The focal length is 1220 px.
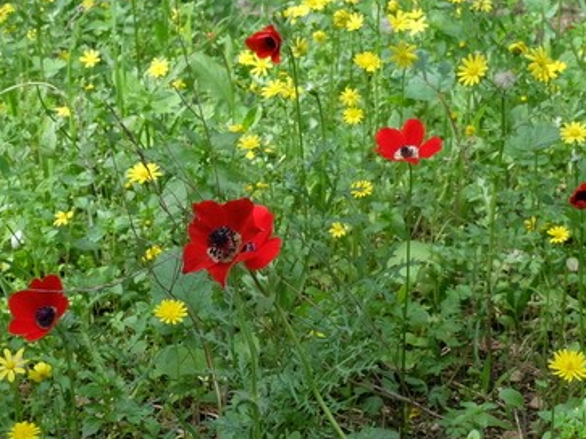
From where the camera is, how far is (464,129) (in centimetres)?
299

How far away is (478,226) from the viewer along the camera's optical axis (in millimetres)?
2578

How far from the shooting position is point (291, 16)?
3.33 m

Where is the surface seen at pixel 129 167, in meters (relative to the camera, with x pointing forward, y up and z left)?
(2.73, 0.12, 0.37)

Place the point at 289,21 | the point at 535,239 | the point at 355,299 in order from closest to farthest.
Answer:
the point at 355,299 < the point at 535,239 < the point at 289,21

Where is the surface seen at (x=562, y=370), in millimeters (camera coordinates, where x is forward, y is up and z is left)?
(1949, -239, -426)

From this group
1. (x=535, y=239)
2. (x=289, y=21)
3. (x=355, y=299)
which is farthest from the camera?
(x=289, y=21)

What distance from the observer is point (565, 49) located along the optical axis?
3557 mm

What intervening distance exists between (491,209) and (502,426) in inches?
18.5

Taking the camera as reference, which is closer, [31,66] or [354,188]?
[354,188]

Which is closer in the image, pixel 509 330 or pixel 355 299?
pixel 355 299

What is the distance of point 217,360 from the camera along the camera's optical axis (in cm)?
216

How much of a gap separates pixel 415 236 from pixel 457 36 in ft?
2.47

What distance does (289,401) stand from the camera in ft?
6.53

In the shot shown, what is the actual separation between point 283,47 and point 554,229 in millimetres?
872

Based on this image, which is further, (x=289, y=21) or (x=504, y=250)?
(x=289, y=21)

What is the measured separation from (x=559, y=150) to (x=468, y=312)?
1.85ft

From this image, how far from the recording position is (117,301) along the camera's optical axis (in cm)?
257

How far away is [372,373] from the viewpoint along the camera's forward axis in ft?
7.68

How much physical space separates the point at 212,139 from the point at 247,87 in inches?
38.3

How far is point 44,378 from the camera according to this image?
2.00 metres

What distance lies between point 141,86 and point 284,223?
3.13 ft

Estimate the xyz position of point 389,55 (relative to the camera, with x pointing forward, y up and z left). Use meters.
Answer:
(3.36, 0.45, -0.26)
